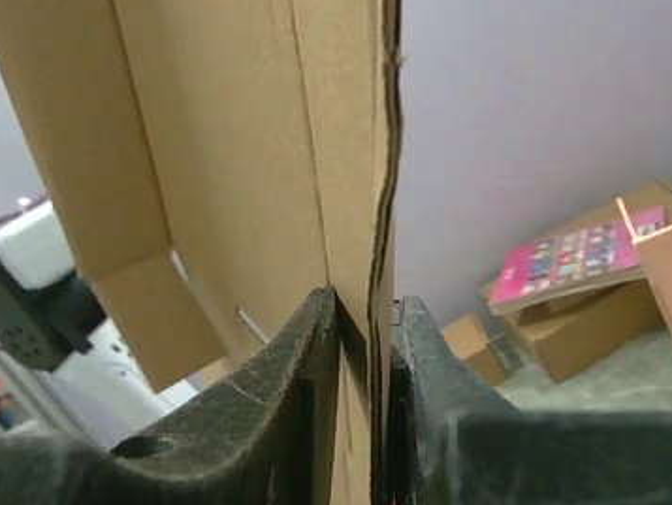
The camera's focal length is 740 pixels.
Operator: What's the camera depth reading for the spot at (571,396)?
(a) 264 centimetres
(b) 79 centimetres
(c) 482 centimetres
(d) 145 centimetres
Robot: (b)
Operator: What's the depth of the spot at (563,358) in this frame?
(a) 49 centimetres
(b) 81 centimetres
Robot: (b)
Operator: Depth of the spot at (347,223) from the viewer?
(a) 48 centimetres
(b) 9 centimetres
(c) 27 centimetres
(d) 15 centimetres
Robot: (d)
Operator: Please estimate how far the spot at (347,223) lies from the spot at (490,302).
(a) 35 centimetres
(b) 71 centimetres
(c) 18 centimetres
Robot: (b)
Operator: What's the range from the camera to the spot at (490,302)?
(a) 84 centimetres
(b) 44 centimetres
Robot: (a)
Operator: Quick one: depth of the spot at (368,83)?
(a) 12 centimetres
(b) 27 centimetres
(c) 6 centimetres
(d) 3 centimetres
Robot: (a)
